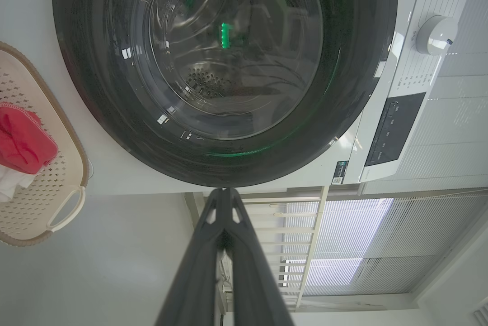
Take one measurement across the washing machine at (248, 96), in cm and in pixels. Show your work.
Physical size ~ 58.6 cm
Endpoints: (81, 96), (426, 96)
Apparent size = 426 - 81 = 345 px
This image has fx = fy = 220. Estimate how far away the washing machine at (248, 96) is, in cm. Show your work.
Distance = focal length * physical size / apparent size = 220 * 58.6 / 345 = 37.4 cm
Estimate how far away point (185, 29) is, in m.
0.367
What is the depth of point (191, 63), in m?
0.392
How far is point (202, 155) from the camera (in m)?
0.409
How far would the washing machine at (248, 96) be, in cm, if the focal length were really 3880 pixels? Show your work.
Distance = focal length * physical size / apparent size = 3880 * 58.6 / 345 = 659.0 cm
